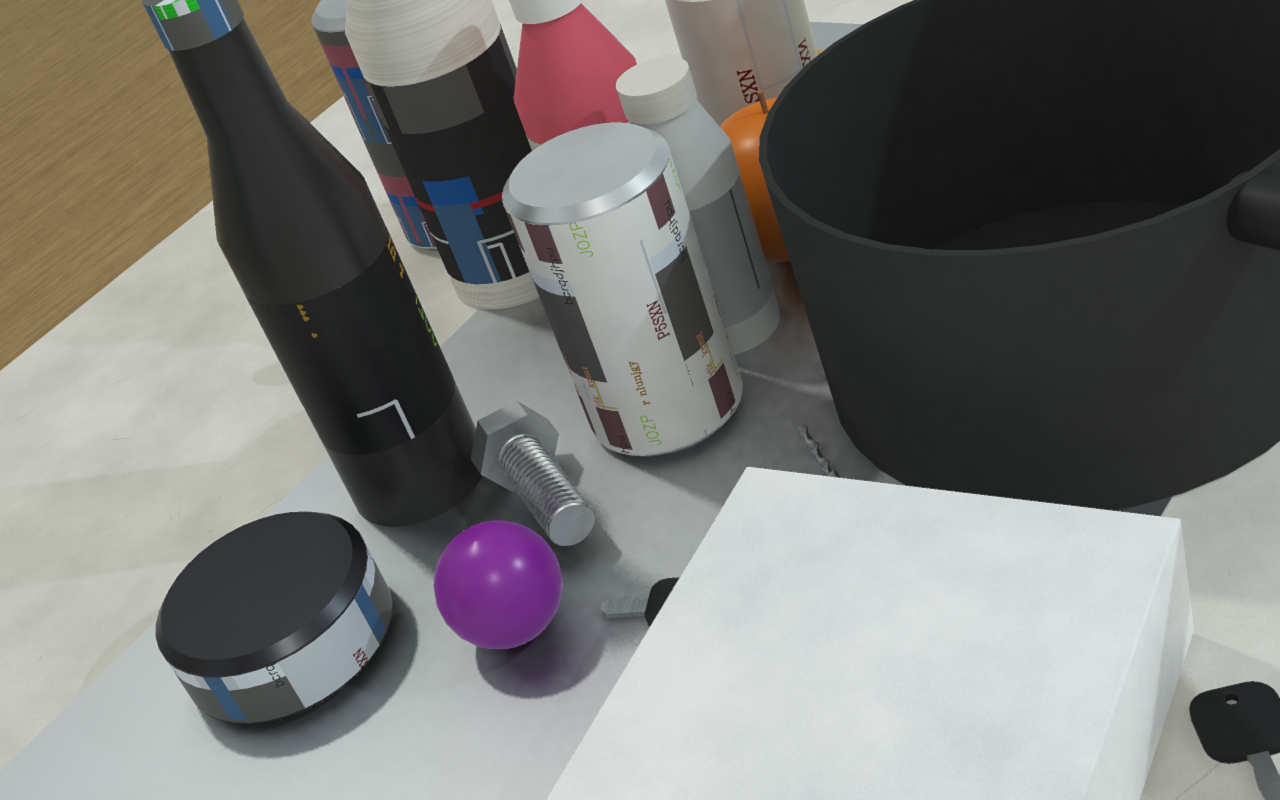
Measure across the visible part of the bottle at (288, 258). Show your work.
Actual size ≈ 5.8 cm
Edge pixels: (238, 281), (381, 216)
Size in pixels = √((381 − 238)² + (281 − 216)²) = 157 px
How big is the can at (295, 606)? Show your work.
Actual size ≈ 8.2 cm
Edge pixels: (173, 671), (376, 564)
Size in pixels = √((376 − 173)² + (671 − 564)²) = 229 px
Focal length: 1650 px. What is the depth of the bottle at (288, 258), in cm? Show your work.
Depth = focal length × actual size / size in pixels = 1650 × 5.8 / 157 = 61.0 cm
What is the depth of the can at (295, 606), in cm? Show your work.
Depth = focal length × actual size / size in pixels = 1650 × 8.2 / 229 = 59.1 cm
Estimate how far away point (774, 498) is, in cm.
55.1
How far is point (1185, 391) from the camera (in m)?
0.54
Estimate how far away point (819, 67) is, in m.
0.65
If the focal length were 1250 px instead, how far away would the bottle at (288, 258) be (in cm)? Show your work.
Depth = focal length × actual size / size in pixels = 1250 × 5.8 / 157 = 46.2 cm
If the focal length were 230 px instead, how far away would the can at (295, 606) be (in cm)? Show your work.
Depth = focal length × actual size / size in pixels = 230 × 8.2 / 229 = 8.2 cm
